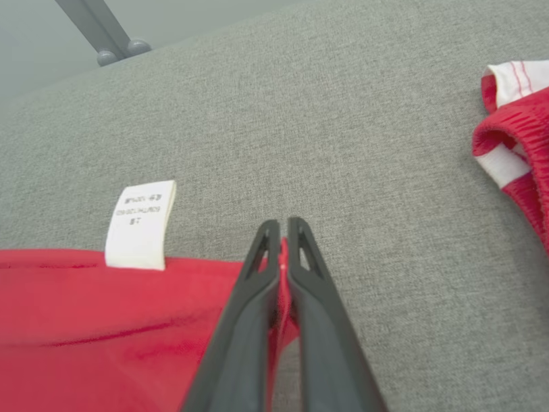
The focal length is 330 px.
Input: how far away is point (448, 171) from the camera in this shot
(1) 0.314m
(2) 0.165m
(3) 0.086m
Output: (2) 0.165m
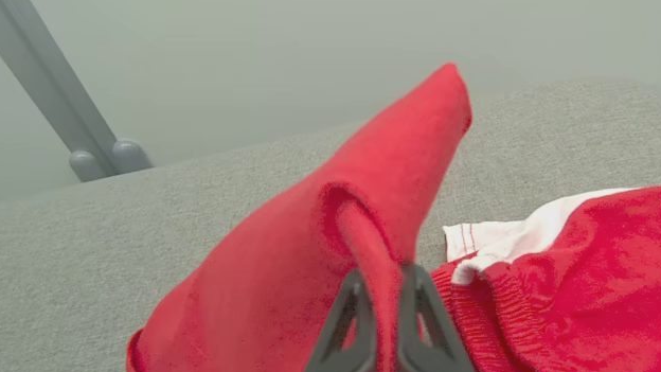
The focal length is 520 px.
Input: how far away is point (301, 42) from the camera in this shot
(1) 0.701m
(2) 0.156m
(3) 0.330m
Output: (1) 0.701m
